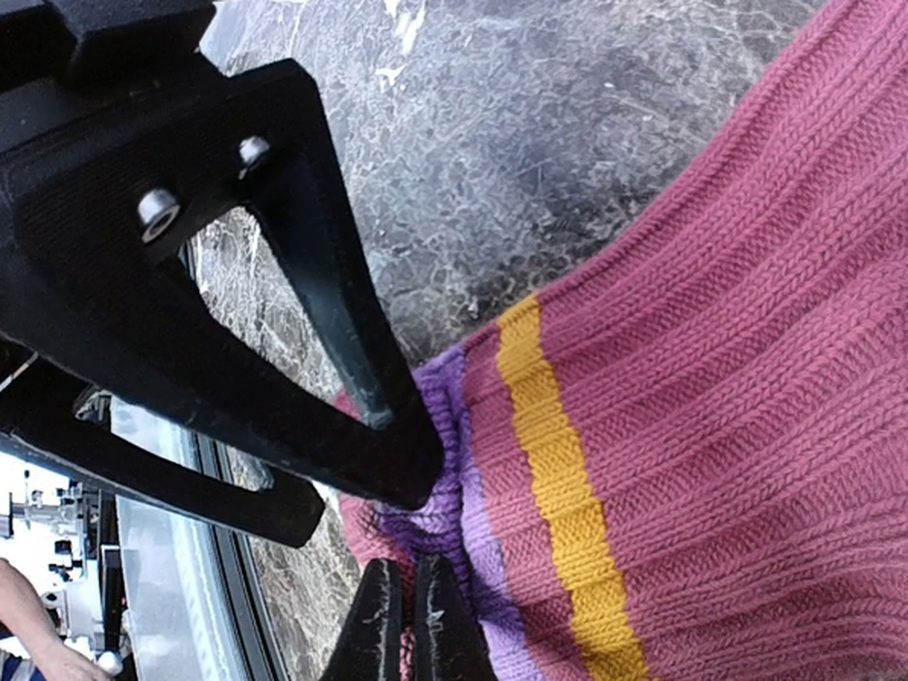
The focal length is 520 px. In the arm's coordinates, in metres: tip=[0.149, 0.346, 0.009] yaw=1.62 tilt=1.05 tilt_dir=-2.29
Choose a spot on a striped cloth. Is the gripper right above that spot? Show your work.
Striped cloth: at (669, 499)
Where the gripper would land: (429, 576)
Offset right in the image ≈ 0.052 m
Offset up in the image ≈ 0.020 m
Image right, in the arm's axes = (cos(yaw), sin(yaw)) = (cos(1.62), sin(1.62)) = (-0.049, 0.999)
Image up, in the arm's axes = (-sin(yaw), cos(yaw)) = (-0.999, -0.049)
Move = offset right * image right + offset up * image up = 0.052 * (-0.049, 0.999) + 0.020 * (-0.999, -0.049) = (-0.023, 0.051) m
Goal = tip + move = (0.149, 0.346) + (-0.023, 0.051) = (0.126, 0.397) m
Distance to move = sqrt((-0.023)^2 + 0.051^2) = 0.056 m
Lined up (within 0.02 m)? 0.056 >= 0.02, so no
